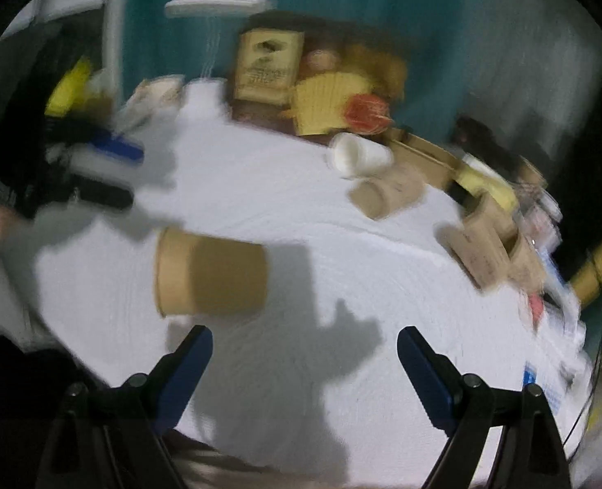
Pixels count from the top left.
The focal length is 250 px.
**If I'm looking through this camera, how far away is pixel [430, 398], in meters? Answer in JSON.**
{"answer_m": 0.070}

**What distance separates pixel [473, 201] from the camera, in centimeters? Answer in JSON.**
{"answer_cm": 37.4}

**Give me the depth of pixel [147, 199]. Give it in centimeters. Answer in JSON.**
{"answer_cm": 28.7}

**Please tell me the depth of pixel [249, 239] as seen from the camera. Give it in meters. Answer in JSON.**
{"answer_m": 0.270}

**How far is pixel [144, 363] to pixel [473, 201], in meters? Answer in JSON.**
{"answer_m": 0.521}

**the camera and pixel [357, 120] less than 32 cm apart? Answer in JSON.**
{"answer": false}

